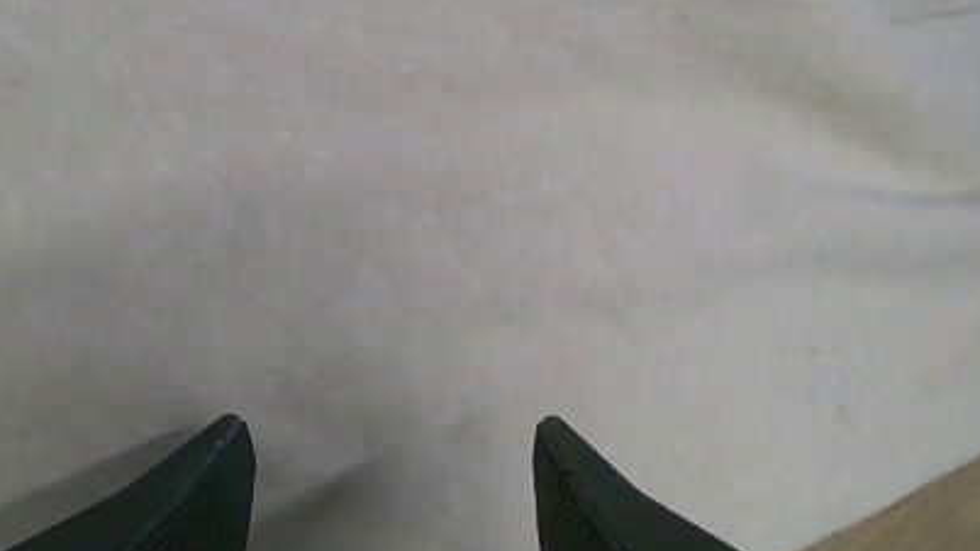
| gripper tip distance to the cloth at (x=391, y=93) (cm) | 6.7 |
